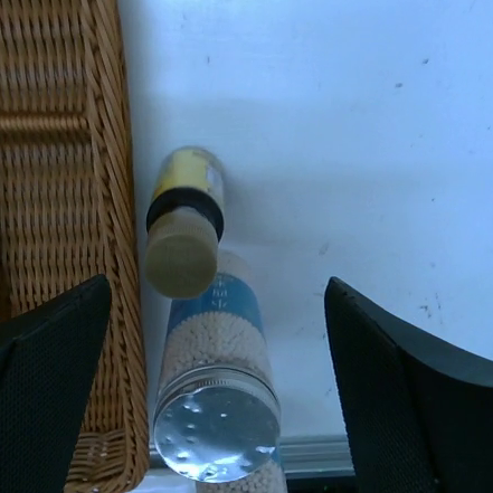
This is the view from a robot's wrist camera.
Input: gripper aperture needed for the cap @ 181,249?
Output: 1.0 inches.
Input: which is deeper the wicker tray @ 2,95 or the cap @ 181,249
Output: The wicker tray.
